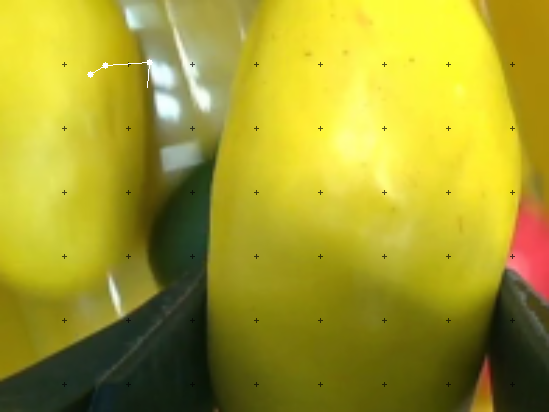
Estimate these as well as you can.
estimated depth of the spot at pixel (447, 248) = 10.6 cm
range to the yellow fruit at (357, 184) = 10.1 cm
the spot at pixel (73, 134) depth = 21.7 cm
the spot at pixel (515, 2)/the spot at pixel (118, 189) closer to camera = the spot at pixel (118, 189)
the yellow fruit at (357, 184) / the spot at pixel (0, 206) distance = 14.7 cm
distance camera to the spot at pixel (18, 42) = 21.5 cm
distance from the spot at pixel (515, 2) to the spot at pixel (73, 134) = 17.4 cm
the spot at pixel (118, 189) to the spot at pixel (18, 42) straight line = 5.3 cm
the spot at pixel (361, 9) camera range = 10.7 cm
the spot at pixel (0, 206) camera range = 21.6 cm
